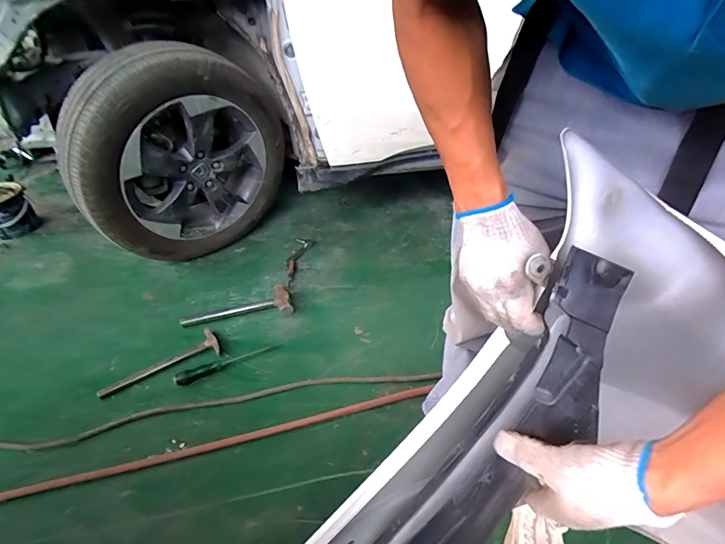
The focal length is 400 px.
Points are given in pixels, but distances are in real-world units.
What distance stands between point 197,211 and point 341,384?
755 mm

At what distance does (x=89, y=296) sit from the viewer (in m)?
1.191

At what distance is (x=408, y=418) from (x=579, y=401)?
2.009 ft

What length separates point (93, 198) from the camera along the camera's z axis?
1005 millimetres

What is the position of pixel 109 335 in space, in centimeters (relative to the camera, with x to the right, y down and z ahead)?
(-68.2, 17.0, 108.5)

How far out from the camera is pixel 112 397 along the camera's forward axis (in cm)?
95.6

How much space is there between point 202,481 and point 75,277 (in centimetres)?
80.8

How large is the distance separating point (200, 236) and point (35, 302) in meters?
0.478

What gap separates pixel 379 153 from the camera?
1279mm

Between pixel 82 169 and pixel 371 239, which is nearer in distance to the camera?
pixel 82 169

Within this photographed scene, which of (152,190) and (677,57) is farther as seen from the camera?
(152,190)

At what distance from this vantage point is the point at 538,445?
14.76 inches

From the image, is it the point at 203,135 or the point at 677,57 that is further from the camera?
the point at 203,135

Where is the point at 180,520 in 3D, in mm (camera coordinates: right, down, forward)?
(-346, 474, 768)

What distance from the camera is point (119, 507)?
787 millimetres

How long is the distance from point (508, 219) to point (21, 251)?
1.498m

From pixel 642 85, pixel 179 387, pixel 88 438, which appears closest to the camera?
pixel 642 85

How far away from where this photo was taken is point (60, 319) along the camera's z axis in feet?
3.628

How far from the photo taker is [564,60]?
40.5 cm

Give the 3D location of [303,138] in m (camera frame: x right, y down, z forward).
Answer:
(-0.190, -0.432, 1.305)

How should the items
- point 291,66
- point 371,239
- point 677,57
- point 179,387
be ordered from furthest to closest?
point 371,239 → point 291,66 → point 179,387 → point 677,57

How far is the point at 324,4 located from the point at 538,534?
49.60 inches

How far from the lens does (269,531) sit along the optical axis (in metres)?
0.767
